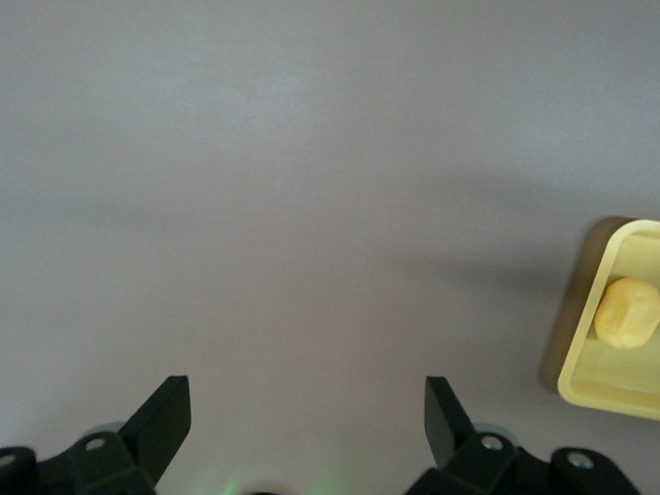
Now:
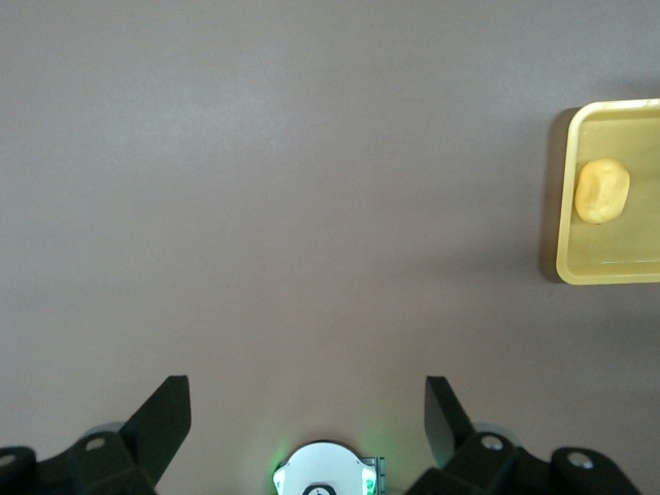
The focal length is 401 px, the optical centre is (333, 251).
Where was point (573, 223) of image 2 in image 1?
[589, 338]
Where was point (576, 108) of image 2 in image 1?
[626, 219]
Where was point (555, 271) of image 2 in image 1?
[555, 381]
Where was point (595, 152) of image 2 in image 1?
[633, 270]
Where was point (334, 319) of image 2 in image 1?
[306, 377]
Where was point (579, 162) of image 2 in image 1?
[612, 275]
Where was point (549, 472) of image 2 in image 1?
on the gripper
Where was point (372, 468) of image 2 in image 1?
out of view
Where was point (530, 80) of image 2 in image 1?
[580, 176]
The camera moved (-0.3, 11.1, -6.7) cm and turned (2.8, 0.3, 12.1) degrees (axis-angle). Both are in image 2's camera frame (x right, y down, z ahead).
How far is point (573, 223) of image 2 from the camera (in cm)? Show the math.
Same point in image 1: (589, 338)
Lens distortion: small
Corrected for the turn = (589, 338) rotated by (-2.8, -0.3, -12.1) degrees = (603, 302)
Disparity in y = 302 − 223 = 79 px
Pixels from centre = 302 − 251 = 51 px
Depth = (focal length × move down − pixels from centre × move ahead) ÷ disparity = (401 × 11.1 − 51 × (-6.7)) ÷ 79 = (4451.1 − (-341.7)) ÷ 79 = 4792.8 ÷ 79 = 60.7 cm
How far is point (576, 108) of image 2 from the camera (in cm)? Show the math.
Same point in image 1: (626, 219)
Lens distortion: small
Corrected for the turn = (626, 219) rotated by (-2.8, -0.3, -12.1) degrees = (610, 179)
Disparity in y = 179 − 108 = 71 px
Pixels from centre = 179 − 251 = -72 px
Depth = (focal length × move down − pixels from centre × move ahead) ÷ disparity = (401 × 11.1 − (-72) × (-6.7)) ÷ 71 = (4451.1 − 482.4) ÷ 71 = 3968.7 ÷ 71 = 55.9 cm
